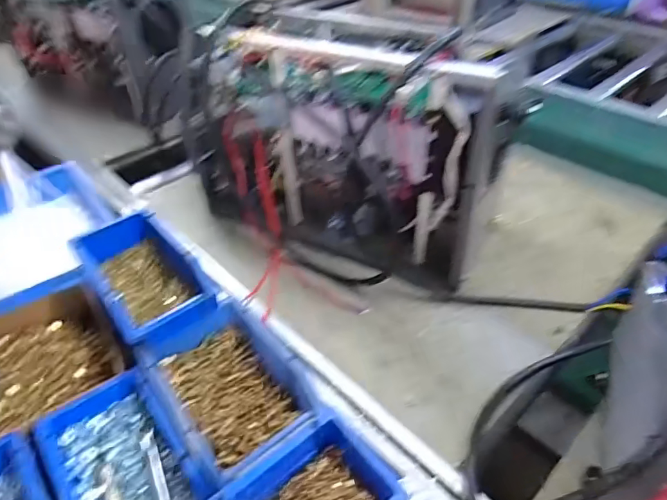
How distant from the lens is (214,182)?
0.791 metres

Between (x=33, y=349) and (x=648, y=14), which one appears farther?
(x=648, y=14)

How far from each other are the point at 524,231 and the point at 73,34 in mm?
1040

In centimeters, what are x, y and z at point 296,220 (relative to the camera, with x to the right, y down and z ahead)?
(-6.1, -5.0, 78.8)

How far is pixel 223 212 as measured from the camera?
0.817 m

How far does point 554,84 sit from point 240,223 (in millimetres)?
958

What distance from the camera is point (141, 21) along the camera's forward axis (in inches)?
37.72

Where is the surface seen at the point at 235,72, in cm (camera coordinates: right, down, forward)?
(-13.5, -24.5, 65.6)

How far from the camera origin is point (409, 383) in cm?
55.5

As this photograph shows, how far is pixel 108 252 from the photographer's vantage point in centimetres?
55.3

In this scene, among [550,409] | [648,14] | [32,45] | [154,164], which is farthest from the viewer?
[648,14]

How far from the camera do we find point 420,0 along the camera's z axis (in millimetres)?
1893

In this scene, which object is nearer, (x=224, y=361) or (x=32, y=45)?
(x=224, y=361)

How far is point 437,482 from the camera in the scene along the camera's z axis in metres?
0.479

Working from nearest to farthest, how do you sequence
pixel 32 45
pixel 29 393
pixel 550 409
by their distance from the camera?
pixel 29 393
pixel 550 409
pixel 32 45

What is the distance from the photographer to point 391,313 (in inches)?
25.68

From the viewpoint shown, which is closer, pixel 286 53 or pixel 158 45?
pixel 286 53

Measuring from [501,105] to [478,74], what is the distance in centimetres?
4.1

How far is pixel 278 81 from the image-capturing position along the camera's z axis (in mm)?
633

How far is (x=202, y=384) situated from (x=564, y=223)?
634 mm

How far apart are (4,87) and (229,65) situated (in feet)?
3.373

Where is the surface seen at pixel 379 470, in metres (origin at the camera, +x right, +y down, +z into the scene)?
(0.038, 0.184, 0.394)

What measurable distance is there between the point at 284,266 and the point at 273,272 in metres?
0.020
